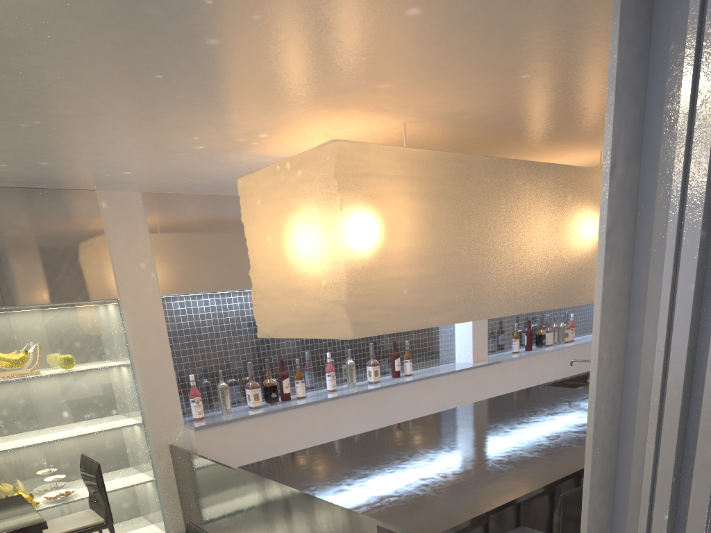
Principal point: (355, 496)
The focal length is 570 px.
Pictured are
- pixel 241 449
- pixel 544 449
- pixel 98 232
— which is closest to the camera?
pixel 544 449

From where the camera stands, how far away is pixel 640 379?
0.75 meters

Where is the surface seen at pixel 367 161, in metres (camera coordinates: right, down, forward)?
(0.03, -0.75, 1.29)

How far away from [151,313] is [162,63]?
1202 millimetres

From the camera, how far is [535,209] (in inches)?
66.5

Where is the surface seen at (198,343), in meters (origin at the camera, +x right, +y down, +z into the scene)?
(-0.64, -0.62, 2.31)

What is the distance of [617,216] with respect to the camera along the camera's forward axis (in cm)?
68

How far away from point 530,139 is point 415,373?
4.68 ft

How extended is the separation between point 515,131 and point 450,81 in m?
0.52

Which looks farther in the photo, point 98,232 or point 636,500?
point 98,232

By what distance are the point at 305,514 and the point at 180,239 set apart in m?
1.21

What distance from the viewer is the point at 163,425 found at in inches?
85.2

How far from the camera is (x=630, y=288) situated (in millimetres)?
730

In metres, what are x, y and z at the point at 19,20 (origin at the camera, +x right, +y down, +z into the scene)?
(-0.44, -0.63, 0.75)

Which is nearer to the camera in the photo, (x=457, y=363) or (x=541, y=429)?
(x=541, y=429)

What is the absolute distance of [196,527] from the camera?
1.21 metres

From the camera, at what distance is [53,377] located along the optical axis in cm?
188

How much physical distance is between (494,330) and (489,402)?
1.25 meters

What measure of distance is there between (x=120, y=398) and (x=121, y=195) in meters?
0.67

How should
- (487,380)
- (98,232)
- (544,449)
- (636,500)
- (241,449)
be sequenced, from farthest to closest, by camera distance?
(487,380), (241,449), (98,232), (544,449), (636,500)

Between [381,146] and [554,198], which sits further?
[554,198]

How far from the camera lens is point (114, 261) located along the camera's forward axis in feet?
6.35

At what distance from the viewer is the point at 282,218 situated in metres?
1.44
